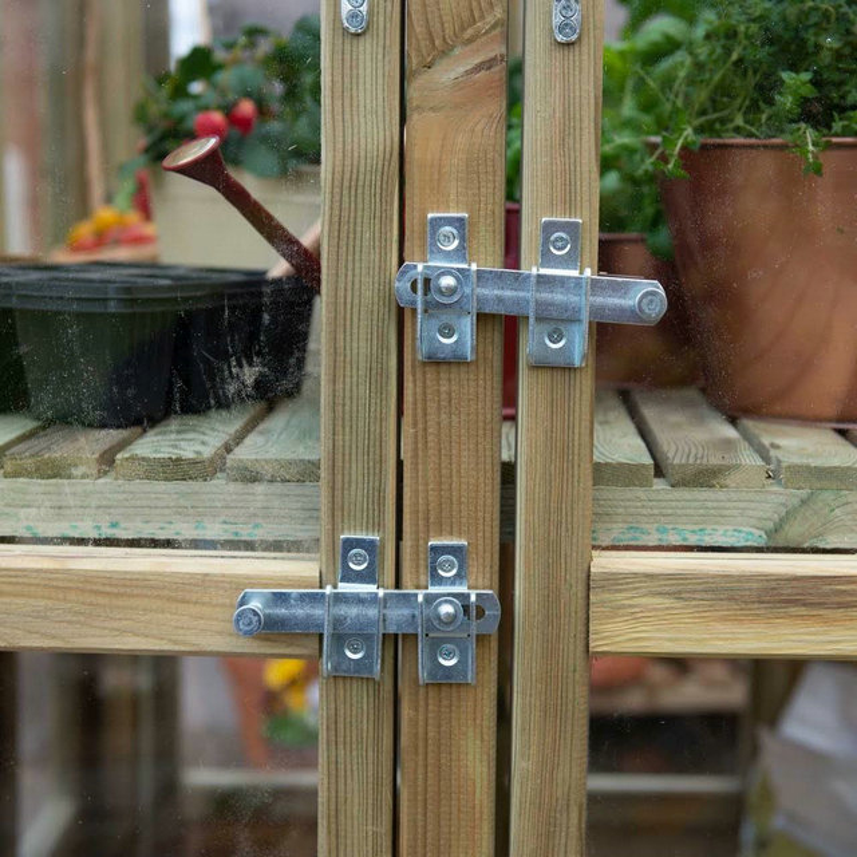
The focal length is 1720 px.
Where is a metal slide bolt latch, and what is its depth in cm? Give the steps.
Pixel: (516, 295)
Edges: (395, 287), (666, 303)
Size in pixels = √((666 − 395)² + (303 − 287)²) = 271 px
Physical size ≈ 14.0 cm
Distance from the camera = focal length × physical size / size in pixels = 1720 × 14.0 / 271 = 88.9 cm
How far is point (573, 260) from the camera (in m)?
0.890
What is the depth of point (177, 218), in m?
1.075
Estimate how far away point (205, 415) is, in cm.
94.4
